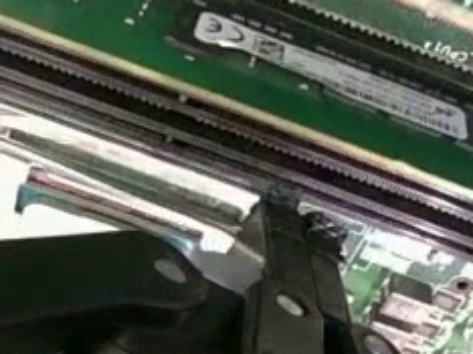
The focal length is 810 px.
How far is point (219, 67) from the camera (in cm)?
12.4
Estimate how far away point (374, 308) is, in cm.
19.0
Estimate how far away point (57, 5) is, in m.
0.122
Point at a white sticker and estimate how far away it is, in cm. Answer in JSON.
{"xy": [413, 106], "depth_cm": 13.3}
